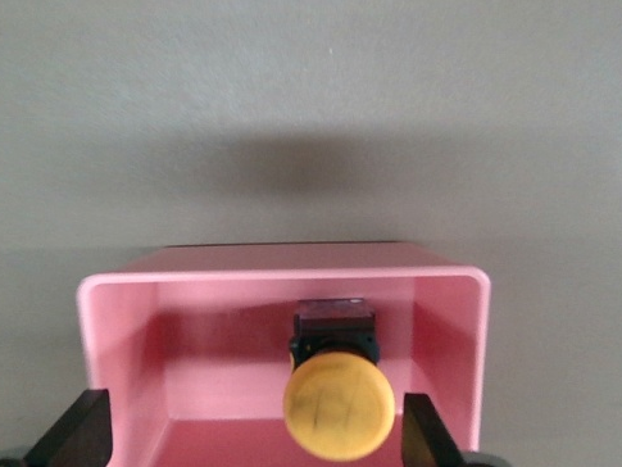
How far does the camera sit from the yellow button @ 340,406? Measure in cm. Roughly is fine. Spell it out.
Seventeen centimetres.
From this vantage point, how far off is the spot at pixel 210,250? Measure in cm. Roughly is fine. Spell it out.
Twenty-three centimetres.
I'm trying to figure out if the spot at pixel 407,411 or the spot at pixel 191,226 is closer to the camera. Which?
The spot at pixel 407,411.
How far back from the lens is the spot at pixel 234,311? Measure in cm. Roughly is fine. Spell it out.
Twenty-five centimetres.
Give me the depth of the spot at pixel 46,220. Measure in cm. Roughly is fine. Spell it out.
Twenty-four centimetres.
